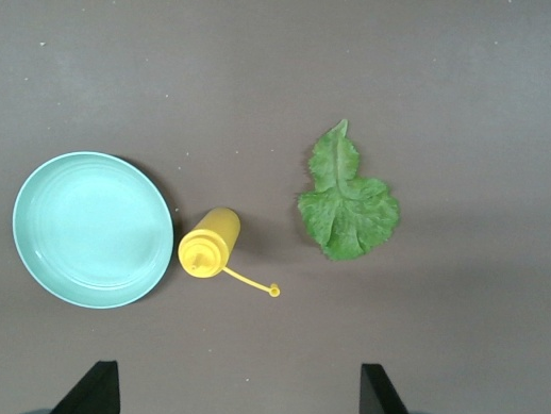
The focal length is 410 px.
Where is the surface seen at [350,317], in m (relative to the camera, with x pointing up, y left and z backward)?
(-0.149, -0.100, -0.548)

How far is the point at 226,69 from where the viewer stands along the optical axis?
1.617 feet

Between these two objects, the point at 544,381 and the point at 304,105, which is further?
the point at 544,381

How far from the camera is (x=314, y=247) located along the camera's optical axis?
0.532 m

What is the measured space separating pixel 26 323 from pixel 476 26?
2.249 feet

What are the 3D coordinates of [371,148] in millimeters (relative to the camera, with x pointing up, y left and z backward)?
(72, -118, -510)

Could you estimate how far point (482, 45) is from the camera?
1.604 feet

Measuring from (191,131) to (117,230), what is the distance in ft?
0.518

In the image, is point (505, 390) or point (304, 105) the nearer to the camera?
point (304, 105)

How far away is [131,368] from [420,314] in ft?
1.327

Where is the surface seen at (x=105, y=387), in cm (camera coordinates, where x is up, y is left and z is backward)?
(-6.1, 5.7, -13.5)

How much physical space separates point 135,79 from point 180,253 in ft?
0.782

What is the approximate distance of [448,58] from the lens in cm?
49.1

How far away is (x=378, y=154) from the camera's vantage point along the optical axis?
1.678ft

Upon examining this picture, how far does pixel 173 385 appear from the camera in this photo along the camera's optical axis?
0.566m

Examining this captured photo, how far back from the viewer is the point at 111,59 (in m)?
0.490

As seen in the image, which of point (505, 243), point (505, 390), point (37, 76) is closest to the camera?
point (37, 76)

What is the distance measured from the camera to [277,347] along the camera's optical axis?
1.823ft

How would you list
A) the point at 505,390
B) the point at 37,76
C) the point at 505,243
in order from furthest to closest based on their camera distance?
1. the point at 505,390
2. the point at 505,243
3. the point at 37,76

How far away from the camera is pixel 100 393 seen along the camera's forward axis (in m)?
0.131

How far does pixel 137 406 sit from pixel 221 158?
0.373 meters

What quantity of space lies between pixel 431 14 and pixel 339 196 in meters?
0.234

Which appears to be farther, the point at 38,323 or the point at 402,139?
the point at 38,323
